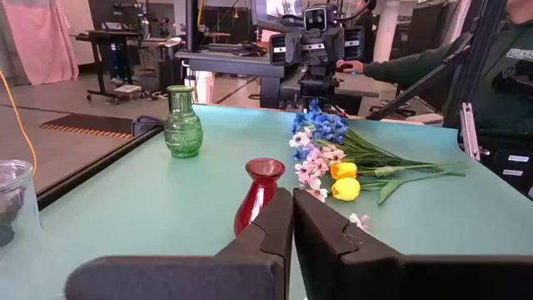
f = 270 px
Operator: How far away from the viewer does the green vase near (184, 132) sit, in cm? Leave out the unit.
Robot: 52.0
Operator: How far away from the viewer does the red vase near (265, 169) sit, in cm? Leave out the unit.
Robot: 30.0
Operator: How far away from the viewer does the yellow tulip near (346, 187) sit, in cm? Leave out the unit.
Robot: 41.7
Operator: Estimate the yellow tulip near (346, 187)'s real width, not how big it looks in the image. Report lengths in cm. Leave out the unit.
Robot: 4.3
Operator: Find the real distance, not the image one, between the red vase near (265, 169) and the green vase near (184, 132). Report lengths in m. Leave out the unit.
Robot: 0.277
